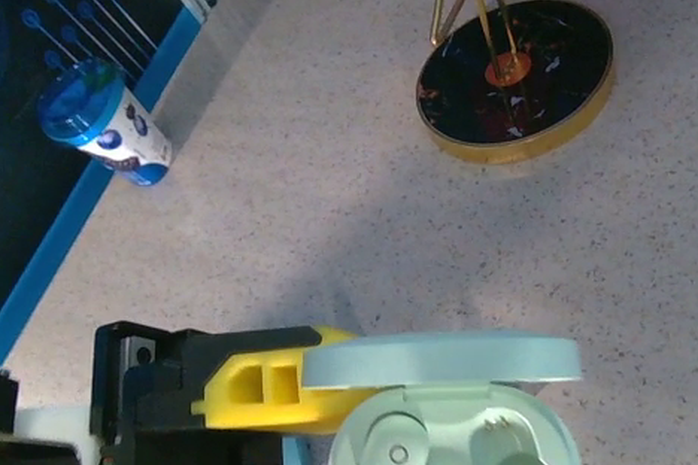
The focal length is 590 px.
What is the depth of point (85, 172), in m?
0.708
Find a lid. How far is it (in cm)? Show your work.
Pixel: (488, 356)
Opposite edges: (304, 363), (577, 355)
Apparent span = √((577 - 304)² + (363 - 355)²) = 273 px
Real span ≈ 5.4 cm
Depth = focal length · real span / apparent span = 590 · 5.4 / 273 = 11.7 cm
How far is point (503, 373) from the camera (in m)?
0.106
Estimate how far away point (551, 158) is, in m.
0.434
